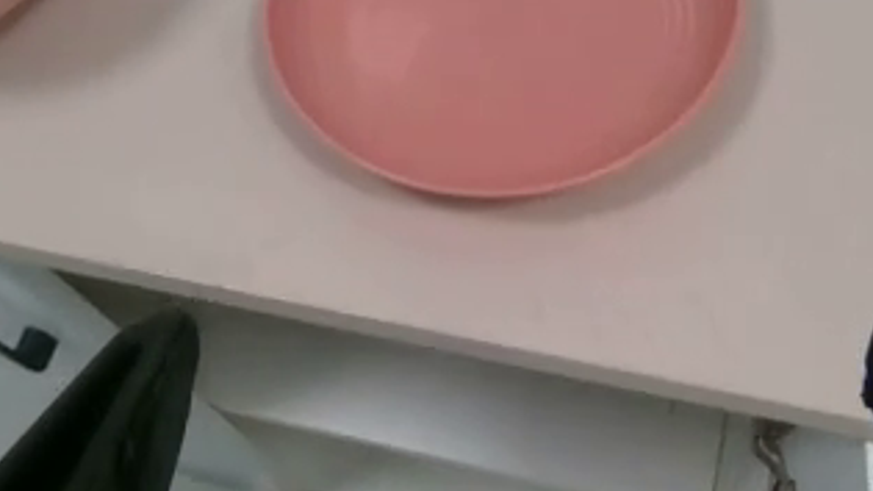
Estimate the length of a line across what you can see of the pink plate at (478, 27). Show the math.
True span: about 16.6 cm
Edges: (267, 27), (738, 27)
Span in pixels = 738 - 267 = 471 px
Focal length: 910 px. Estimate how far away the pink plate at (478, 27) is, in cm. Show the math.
Distance from the camera = focal length * true span / span in pixels = 910 * 16.6 / 471 = 32.1 cm
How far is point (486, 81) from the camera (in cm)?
33.5
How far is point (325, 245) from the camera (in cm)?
31.1
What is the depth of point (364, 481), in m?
0.941
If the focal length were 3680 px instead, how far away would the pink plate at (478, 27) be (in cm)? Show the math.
Distance from the camera = focal length * true span / span in pixels = 3680 * 16.6 / 471 = 129.7 cm
